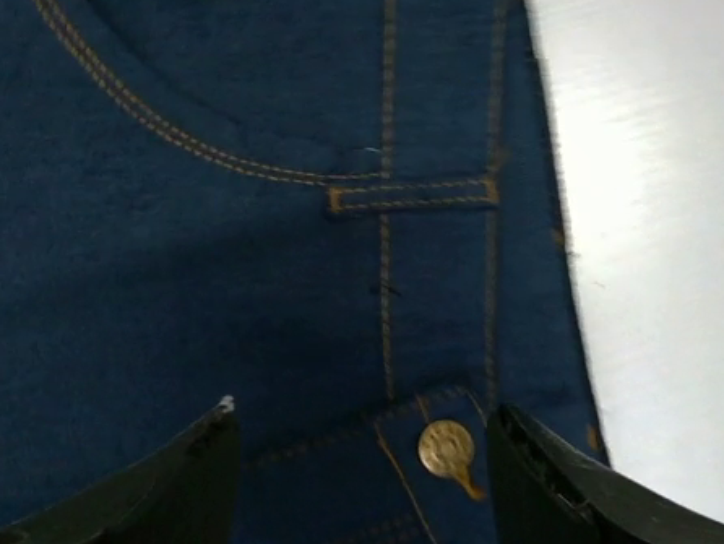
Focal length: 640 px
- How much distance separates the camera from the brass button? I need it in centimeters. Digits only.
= 22.6
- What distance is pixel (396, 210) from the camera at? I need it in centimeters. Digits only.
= 22.7
